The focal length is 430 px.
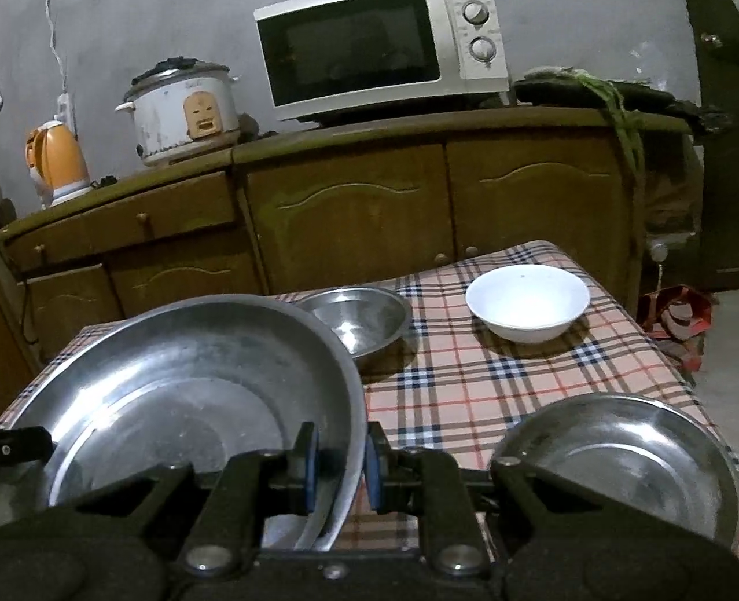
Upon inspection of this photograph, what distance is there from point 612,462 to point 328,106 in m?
0.74

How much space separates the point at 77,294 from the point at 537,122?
1068mm

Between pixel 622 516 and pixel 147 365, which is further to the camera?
pixel 147 365

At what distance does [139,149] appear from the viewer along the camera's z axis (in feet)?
2.95

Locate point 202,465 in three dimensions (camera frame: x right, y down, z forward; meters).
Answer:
(-0.069, 0.069, 0.161)

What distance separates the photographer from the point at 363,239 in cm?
79.1

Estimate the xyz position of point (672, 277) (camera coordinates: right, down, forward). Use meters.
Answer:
(0.825, -0.078, 0.960)

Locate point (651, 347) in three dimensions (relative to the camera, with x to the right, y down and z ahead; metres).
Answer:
(0.325, 0.047, 0.415)

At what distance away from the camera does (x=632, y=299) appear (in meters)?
0.81

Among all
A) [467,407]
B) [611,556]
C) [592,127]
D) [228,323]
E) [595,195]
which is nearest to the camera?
[611,556]

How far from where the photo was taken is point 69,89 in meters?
1.11

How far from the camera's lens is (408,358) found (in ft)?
1.62

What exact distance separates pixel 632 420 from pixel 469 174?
52.3cm

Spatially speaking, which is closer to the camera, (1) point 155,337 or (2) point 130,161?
(1) point 155,337

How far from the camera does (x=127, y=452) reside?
172 millimetres

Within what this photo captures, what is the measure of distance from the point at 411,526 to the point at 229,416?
0.586ft

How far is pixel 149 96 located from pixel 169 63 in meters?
0.10

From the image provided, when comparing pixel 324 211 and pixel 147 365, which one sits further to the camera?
pixel 324 211

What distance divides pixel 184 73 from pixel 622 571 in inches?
41.62

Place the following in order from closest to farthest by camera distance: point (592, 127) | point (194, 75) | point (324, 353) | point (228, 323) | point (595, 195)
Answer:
point (324, 353)
point (228, 323)
point (592, 127)
point (595, 195)
point (194, 75)

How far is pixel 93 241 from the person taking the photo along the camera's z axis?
812 millimetres

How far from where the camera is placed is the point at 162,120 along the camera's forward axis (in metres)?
0.84

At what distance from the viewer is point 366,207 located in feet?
2.51
